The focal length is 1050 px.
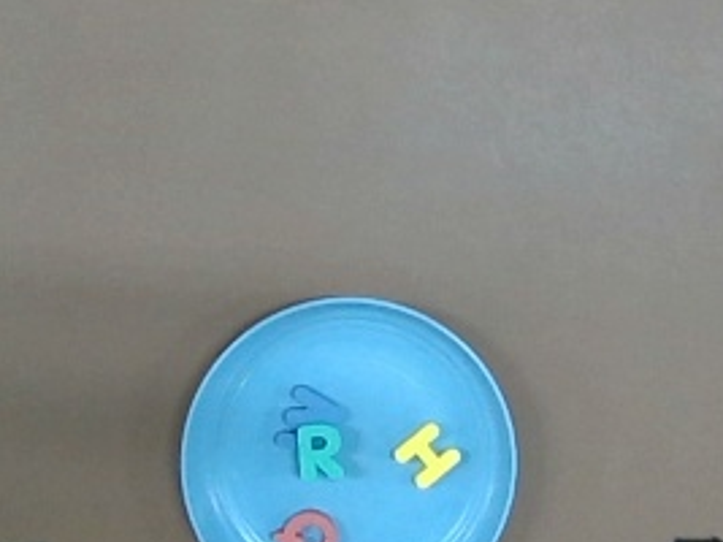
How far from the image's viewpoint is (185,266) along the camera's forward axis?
2.125ft

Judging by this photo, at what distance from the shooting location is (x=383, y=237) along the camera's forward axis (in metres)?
0.641

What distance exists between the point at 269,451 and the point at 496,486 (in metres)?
0.139

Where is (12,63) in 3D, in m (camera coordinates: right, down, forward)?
(-0.212, -0.127, 0.642)

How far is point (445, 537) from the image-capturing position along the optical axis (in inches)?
25.56

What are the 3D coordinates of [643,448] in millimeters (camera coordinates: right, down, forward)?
(173, 108, 644)

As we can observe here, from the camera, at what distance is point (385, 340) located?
643 mm

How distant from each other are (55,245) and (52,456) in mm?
128

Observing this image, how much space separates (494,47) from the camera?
627mm

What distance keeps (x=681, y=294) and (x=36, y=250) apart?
393mm

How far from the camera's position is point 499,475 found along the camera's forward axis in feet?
2.096

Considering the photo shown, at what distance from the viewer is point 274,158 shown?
639 millimetres

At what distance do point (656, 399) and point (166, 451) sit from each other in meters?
0.300

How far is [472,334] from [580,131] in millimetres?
140

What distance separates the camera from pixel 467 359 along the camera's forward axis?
0.631m

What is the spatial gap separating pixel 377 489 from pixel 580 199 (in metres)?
0.215

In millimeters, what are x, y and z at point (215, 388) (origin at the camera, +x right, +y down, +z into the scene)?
(-85, 68, 635)

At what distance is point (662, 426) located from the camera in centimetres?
64.3
